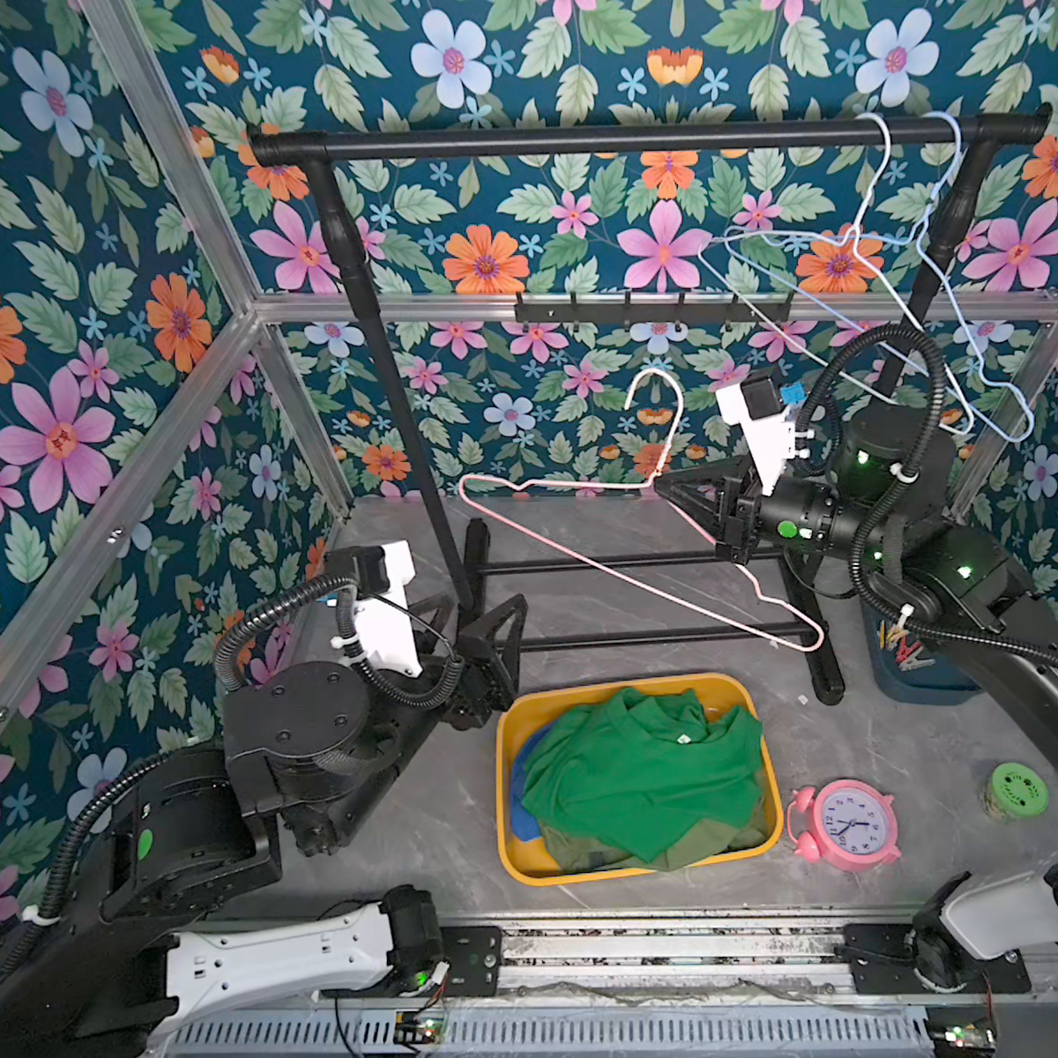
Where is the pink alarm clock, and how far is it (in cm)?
(830, 824), 83.2 cm
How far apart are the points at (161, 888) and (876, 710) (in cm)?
88.8
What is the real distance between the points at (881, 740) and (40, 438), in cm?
106.2
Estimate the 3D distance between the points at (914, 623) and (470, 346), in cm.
81.2
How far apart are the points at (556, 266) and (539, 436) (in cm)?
31.3
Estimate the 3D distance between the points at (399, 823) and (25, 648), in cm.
46.3
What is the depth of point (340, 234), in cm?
57.1
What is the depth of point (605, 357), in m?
1.040
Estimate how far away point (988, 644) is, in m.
0.431
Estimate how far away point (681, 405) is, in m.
0.529
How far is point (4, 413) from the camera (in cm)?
59.9
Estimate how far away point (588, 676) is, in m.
0.993
